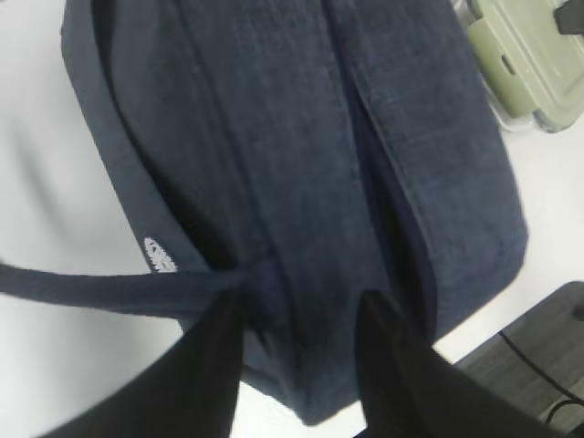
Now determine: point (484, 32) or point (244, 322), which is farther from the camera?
Point (484, 32) sits farther back.
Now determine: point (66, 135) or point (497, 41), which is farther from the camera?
Point (497, 41) sits farther back.
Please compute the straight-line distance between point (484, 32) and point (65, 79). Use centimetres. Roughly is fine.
Best guess: 30 cm.
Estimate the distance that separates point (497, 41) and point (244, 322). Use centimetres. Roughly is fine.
It's about 33 cm.
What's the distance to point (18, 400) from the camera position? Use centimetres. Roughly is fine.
26 cm, roughly.
